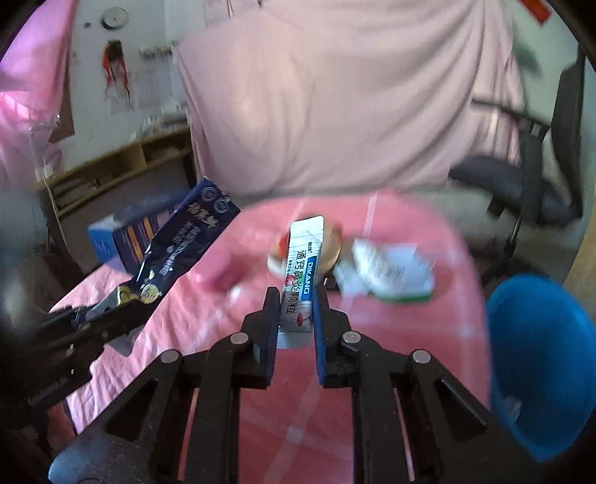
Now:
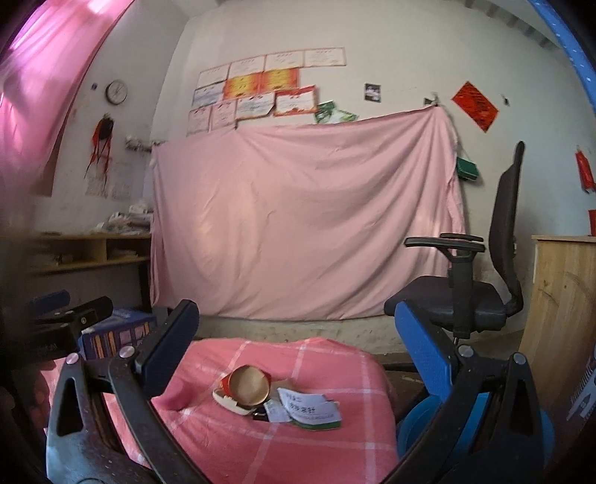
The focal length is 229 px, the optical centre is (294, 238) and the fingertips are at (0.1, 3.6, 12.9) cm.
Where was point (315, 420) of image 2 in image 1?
[403, 289]
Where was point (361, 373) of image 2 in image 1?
[443, 232]
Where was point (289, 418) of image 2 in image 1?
[367, 289]
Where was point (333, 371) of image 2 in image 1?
[411, 228]
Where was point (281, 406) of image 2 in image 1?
[356, 271]
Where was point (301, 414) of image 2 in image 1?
[384, 280]
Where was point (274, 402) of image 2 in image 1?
[347, 266]
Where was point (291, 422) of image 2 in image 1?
[368, 294]
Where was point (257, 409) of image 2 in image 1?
[324, 279]
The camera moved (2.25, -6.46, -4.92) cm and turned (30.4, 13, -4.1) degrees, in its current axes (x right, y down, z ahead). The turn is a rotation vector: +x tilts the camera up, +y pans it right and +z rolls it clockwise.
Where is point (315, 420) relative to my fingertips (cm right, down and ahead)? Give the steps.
Same point in image 1: (403, 289)
Lens distortion: too large to triangulate
Estimated depth ≈ 17.8 cm
Right of the camera ≈ 2.1 cm
Down from the camera ≈ 18.7 cm
From the fingertips = (right, down, depth) - fingertips = (2.1, 18.7, 17.8) - (0.1, 3.6, 12.9) = (2.0, 15.1, 4.9) cm
Between the fingers? no
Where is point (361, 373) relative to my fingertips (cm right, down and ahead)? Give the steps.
Same point in image 1: (443, 232)
Lens distortion: too large to triangulate
Estimated depth ≈ 28.6 cm
Right of the camera ≈ 9.9 cm
Down from the camera ≈ 20.1 cm
From the fingertips = (right, down, depth) - fingertips = (9.9, 20.1, 28.6) - (0.1, 3.6, 12.9) = (9.8, 16.5, 15.7) cm
Between the fingers? no
